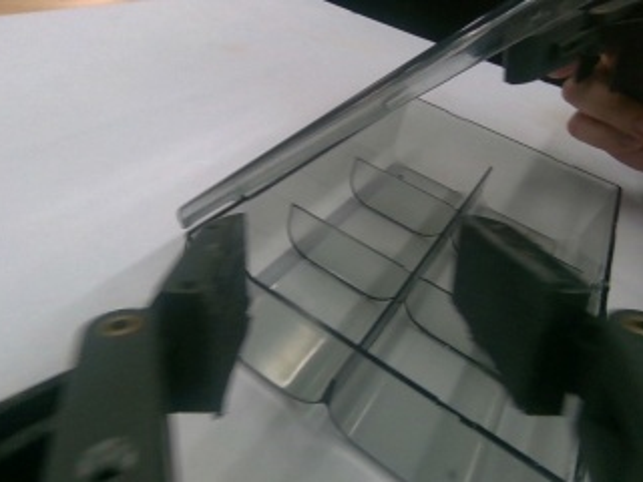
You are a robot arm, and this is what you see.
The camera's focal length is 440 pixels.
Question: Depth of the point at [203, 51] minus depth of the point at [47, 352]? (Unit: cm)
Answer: 22.9 centimeters

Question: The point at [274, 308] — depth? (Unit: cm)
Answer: 17.7 centimeters

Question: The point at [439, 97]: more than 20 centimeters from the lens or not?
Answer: Yes

